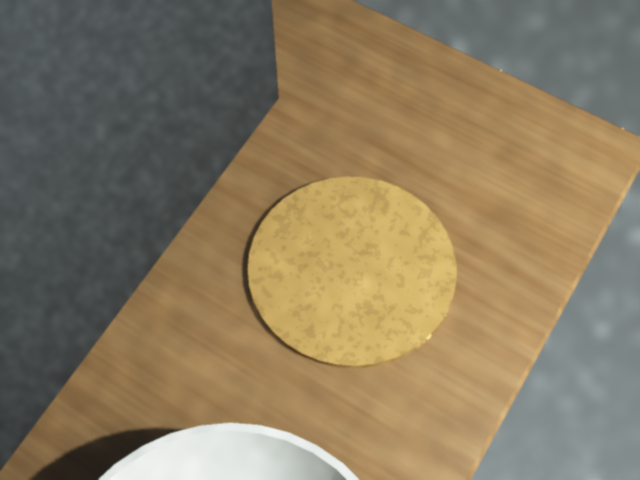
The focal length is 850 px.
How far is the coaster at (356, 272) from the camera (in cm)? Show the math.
Physical size ≈ 9.7 cm
Edge pixels: (248, 272), (455, 272)
Size in the image = 455 − 248 = 207 px
Distance from the camera = focal length × physical size / size in the image = 850 × 9.7 / 207 = 39.8 cm
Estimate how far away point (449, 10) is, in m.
1.458
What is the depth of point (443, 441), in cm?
36.5
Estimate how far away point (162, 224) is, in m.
0.391
